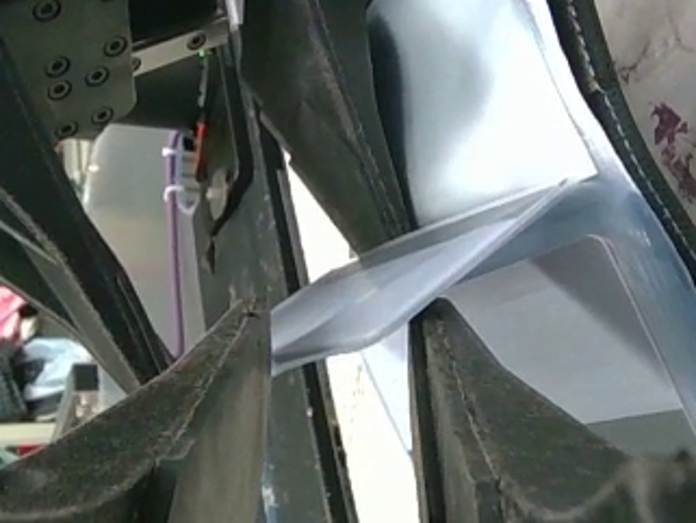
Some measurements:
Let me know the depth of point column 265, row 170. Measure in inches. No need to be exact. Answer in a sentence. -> The camera depth at point column 265, row 170 is 18 inches.
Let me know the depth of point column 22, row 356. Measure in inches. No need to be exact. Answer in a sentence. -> The camera depth at point column 22, row 356 is 86 inches.
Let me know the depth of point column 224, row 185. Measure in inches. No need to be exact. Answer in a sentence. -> The camera depth at point column 224, row 185 is 20 inches.
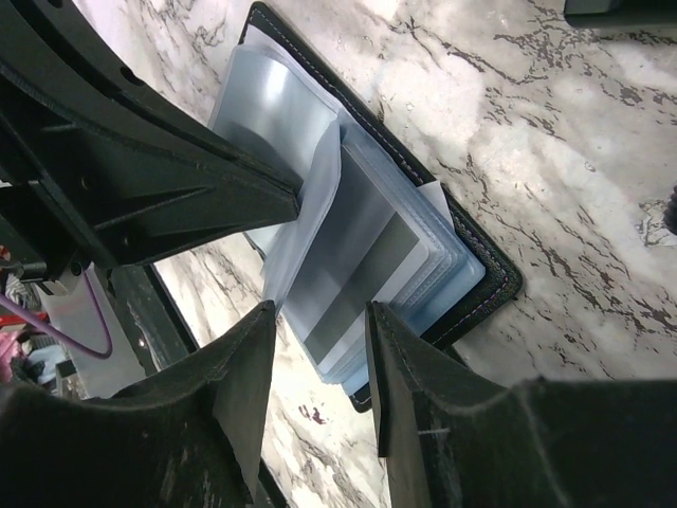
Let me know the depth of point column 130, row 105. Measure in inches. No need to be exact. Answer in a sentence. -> The camera depth at point column 130, row 105 is 6 inches.
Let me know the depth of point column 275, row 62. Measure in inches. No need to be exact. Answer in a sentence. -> The camera depth at point column 275, row 62 is 7 inches.
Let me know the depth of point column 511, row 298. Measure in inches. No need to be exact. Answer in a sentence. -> The camera depth at point column 511, row 298 is 5 inches.
